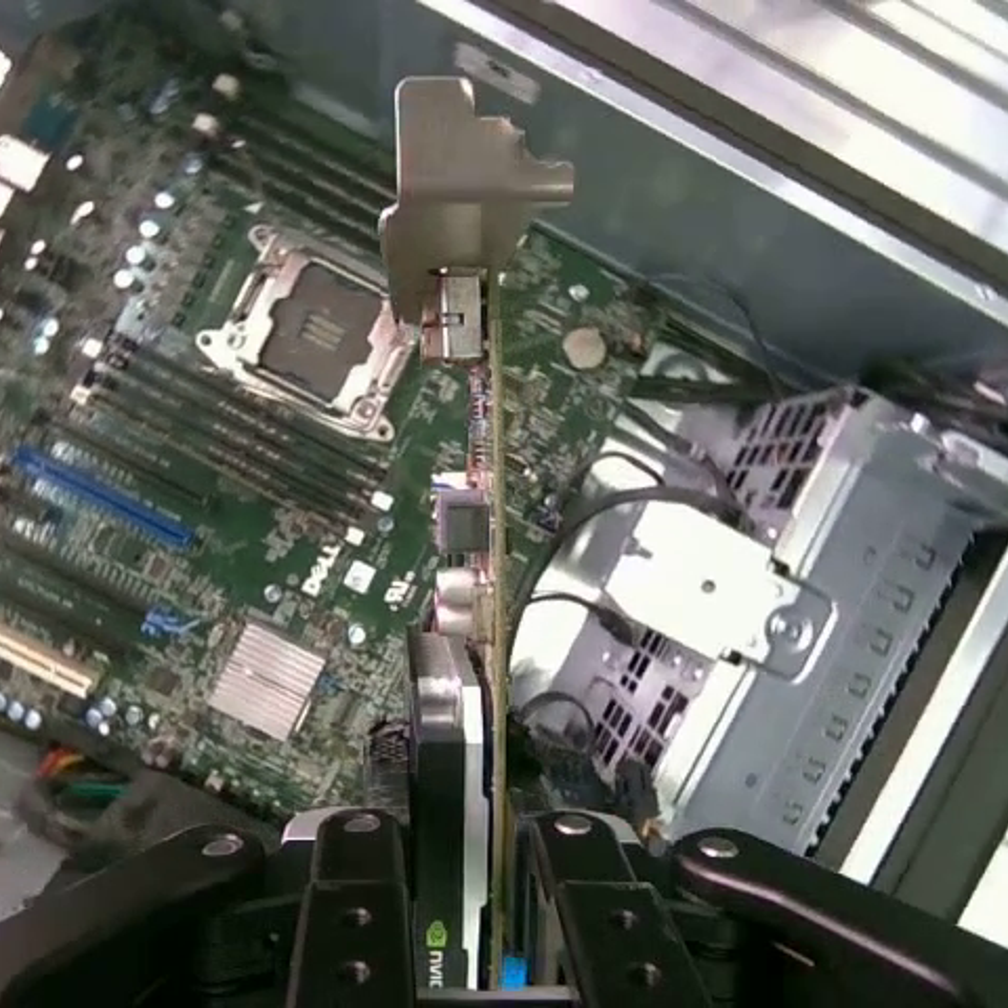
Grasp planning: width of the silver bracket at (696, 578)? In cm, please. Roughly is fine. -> roughly 5 cm
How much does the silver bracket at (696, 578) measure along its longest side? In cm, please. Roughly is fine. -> Estimated 8 cm.
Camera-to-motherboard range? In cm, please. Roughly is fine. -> Somewhere near 39 cm.
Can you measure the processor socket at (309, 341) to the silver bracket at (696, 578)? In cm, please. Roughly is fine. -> Estimated: 20 cm.
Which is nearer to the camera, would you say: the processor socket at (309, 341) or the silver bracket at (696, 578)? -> It's the silver bracket.
